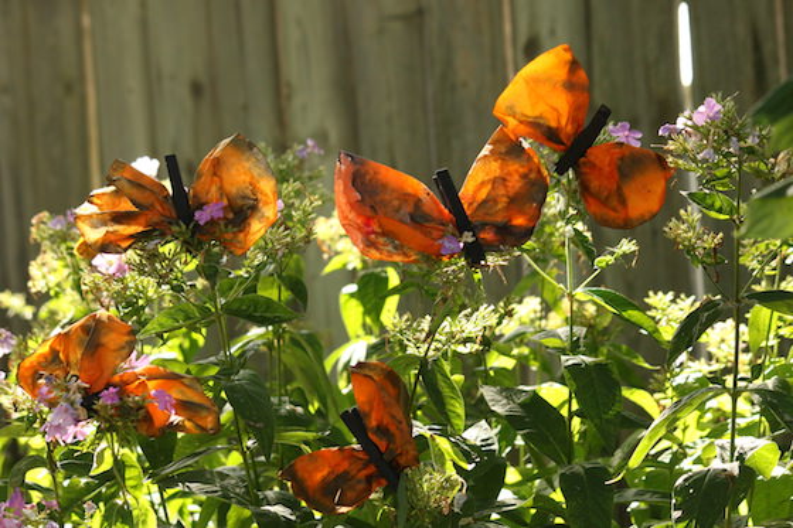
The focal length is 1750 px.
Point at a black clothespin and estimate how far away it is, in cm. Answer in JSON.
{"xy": [459, 218], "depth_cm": 141.4}
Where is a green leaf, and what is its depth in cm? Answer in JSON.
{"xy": [671, 421], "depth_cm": 139.6}
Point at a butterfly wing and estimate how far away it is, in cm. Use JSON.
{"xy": [388, 211], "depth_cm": 139.7}
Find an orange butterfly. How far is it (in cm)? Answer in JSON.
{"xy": [159, 213], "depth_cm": 145.9}
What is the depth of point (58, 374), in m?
1.398
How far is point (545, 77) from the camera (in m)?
1.437
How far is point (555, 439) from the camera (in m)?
1.482
